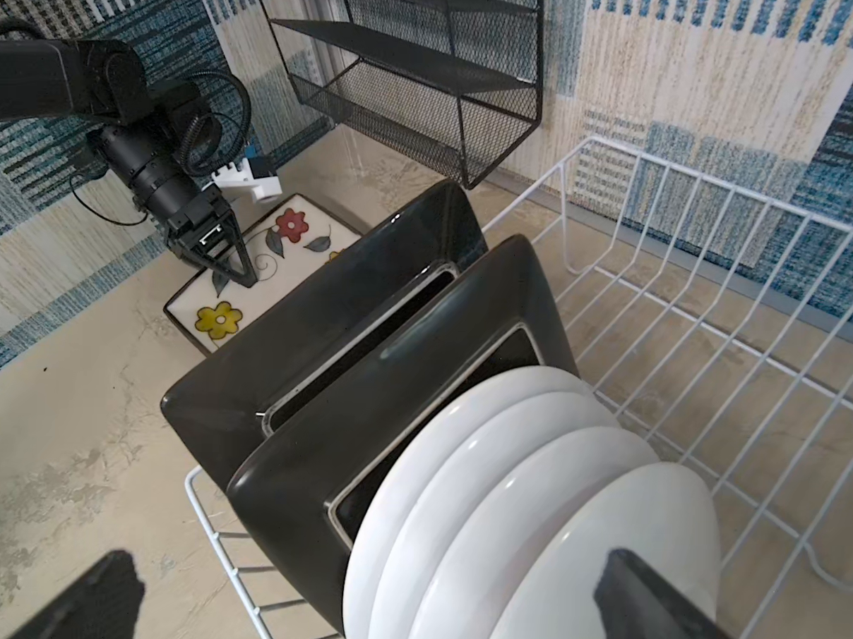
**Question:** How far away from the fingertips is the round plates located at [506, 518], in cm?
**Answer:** I estimate 12.9 cm.

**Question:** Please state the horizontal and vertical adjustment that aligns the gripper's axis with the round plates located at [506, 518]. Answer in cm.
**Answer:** It's 6.0 cm to the right and 7.8 cm down in the gripper's frame.

